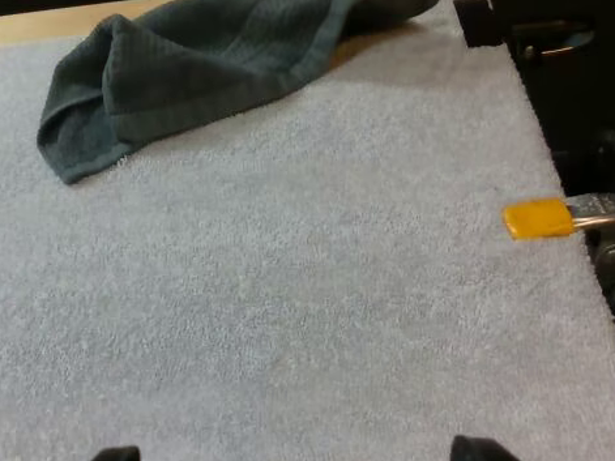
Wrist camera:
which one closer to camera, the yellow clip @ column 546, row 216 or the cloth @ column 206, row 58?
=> The yellow clip.
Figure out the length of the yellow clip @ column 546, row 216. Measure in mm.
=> 36 millimetres.
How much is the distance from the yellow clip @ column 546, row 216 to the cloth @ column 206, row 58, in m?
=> 0.246 metres.
